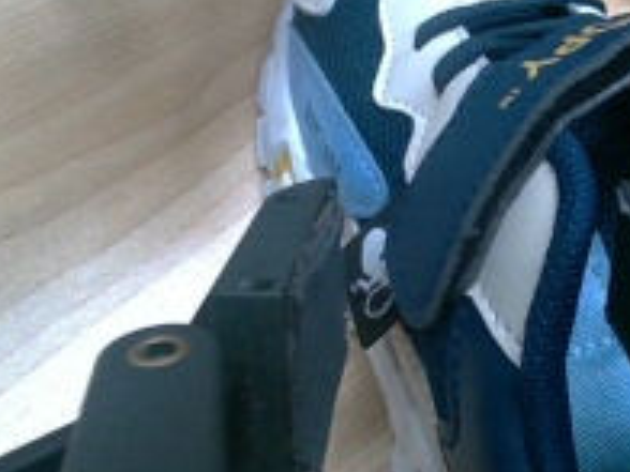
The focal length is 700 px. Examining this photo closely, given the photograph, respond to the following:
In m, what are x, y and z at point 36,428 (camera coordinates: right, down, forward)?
(-0.060, 0.042, 0.164)

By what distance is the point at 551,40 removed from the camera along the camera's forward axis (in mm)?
110

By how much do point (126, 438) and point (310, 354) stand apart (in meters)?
0.027

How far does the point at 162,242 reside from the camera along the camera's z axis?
182 millimetres

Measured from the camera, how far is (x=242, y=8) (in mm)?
212

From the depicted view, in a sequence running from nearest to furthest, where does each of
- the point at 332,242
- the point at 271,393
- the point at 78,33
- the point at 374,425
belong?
the point at 271,393 < the point at 332,242 < the point at 374,425 < the point at 78,33

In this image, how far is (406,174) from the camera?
0.132 metres

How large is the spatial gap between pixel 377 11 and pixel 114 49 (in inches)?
3.24

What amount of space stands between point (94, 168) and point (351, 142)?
78 millimetres

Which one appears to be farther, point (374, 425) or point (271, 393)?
point (374, 425)

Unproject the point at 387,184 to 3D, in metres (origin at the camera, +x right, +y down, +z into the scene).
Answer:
(0.014, -0.010, 0.135)

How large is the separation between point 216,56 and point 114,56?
0.088ft

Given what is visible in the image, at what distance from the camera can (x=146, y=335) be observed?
81 millimetres

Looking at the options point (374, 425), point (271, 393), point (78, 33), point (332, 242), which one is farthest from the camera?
point (78, 33)

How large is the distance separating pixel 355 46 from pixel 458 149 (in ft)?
0.183

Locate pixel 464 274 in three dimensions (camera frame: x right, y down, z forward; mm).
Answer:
(22, 6, 101)

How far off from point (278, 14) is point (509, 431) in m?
0.155

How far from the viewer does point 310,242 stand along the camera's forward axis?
0.093 metres

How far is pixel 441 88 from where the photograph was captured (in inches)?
5.26

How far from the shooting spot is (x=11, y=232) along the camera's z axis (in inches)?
7.11

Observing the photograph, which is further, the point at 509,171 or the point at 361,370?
the point at 361,370

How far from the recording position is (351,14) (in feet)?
0.516

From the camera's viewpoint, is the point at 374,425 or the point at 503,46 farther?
the point at 374,425
